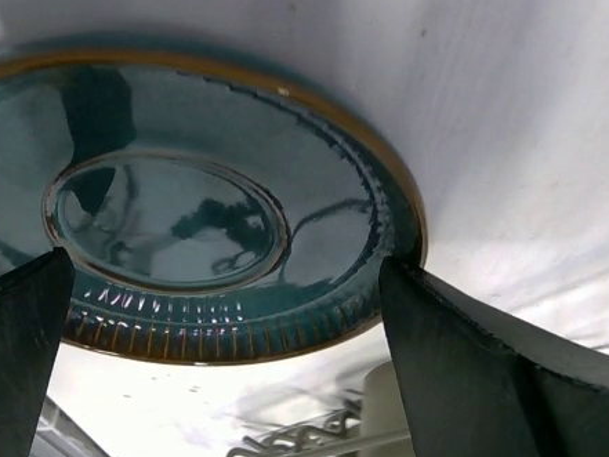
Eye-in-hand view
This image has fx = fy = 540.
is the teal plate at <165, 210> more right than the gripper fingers no
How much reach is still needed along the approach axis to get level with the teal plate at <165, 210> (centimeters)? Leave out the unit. 0.8
